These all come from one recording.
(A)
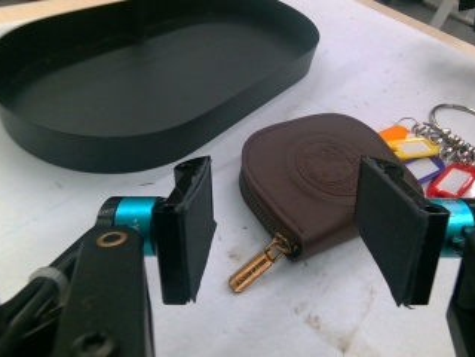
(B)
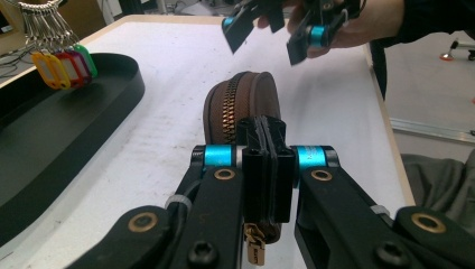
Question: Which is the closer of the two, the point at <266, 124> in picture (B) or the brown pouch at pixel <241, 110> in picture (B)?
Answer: The nearer to the camera, of the point at <266, 124> in picture (B) and the brown pouch at pixel <241, 110> in picture (B), is the point at <266, 124> in picture (B).

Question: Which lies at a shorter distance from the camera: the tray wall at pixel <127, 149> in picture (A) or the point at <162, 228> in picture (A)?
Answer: Of the tray wall at pixel <127, 149> in picture (A) and the point at <162, 228> in picture (A), nearest the camera position is the point at <162, 228> in picture (A).

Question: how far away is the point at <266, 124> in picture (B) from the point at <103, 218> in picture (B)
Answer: From the point at <103, 218> in picture (B) to the point at <266, 124> in picture (B) it is 0.165m.

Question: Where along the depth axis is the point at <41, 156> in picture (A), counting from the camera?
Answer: From where the picture was taken, the point at <41, 156> in picture (A) is about 0.197m away.

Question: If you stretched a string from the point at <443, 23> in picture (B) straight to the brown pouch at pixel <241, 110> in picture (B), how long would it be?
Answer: Taking depth into account, the point at <443, 23> in picture (B) and the brown pouch at pixel <241, 110> in picture (B) are 0.284m apart.

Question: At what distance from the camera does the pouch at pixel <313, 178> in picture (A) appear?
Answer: The z-distance from the camera to the pouch at pixel <313, 178> in picture (A) is 0.186m.

